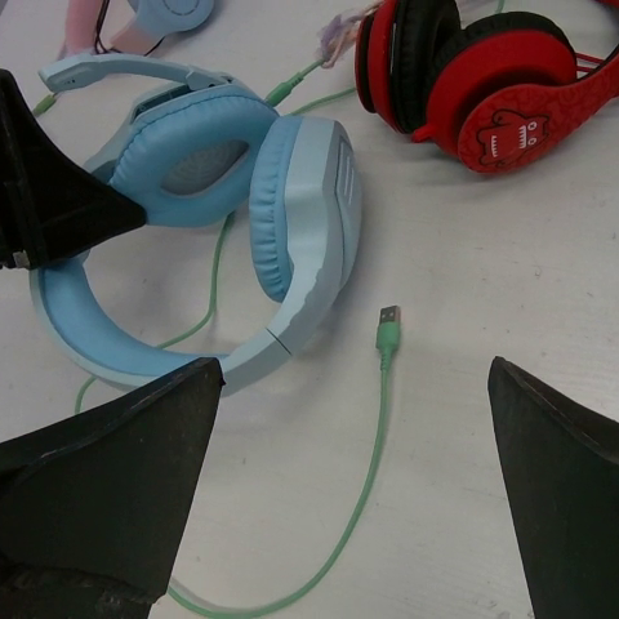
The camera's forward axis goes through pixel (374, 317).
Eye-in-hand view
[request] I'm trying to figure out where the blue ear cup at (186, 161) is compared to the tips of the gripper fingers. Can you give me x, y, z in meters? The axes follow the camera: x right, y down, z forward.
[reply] (-0.114, -0.116, 0.171)
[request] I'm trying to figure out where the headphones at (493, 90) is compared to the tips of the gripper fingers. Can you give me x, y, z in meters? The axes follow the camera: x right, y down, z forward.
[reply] (0.069, -0.136, 0.116)
